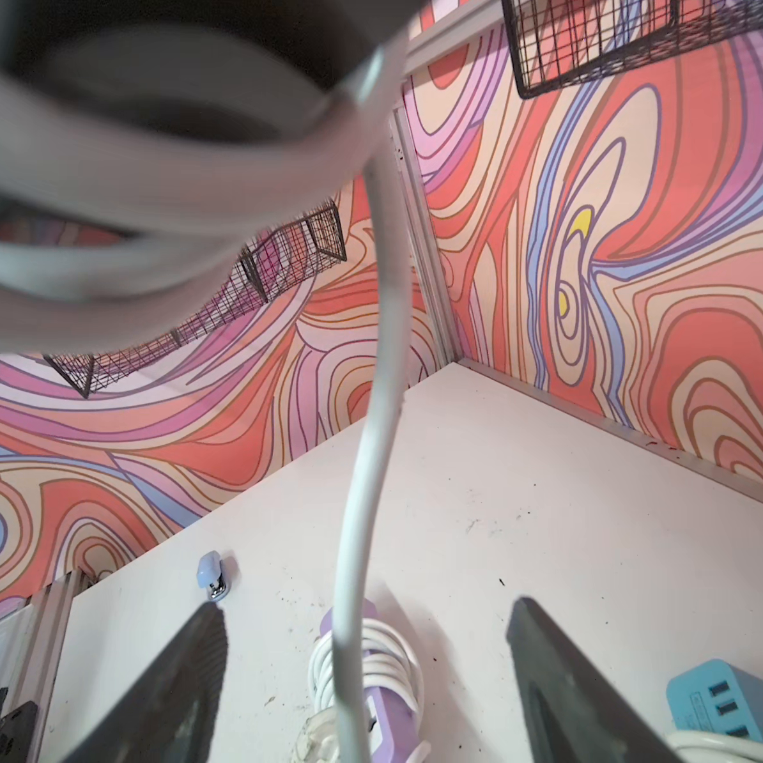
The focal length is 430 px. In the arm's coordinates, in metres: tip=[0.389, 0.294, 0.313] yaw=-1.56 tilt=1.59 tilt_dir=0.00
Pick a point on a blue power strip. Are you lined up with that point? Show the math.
Blue power strip: pixel (719, 697)
Where the gripper would land if lowered vertically: (366, 623)
Offset right in the picture ≈ 0.154 m
Offset up in the picture ≈ 0.092 m (measured in the arm's xy plane; from this camera angle, the point appears below the landing spot)
Picture right, in the arm's axes = (cos(yaw), sin(yaw)) = (cos(-1.56), sin(-1.56)) = (0.011, -1.000)
Picture up, in the arm's axes = (-sin(yaw), cos(yaw)) = (1.000, 0.011)
Move = offset right × picture right + offset up × picture up = 0.154 × (0.011, -1.000) + 0.092 × (1.000, 0.011) = (0.094, -0.153) m
Goal = tip + move = (0.389, 0.294) + (0.094, -0.153) = (0.483, 0.141) m
Distance to move = √(0.094² + (-0.153)²) = 0.180 m
Lined up (within 0.02 m)? 0.180 ≥ 0.02, so no
